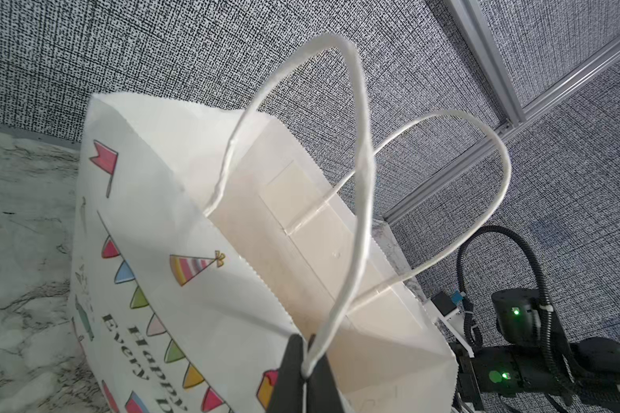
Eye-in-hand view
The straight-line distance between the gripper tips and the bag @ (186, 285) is 58 mm.
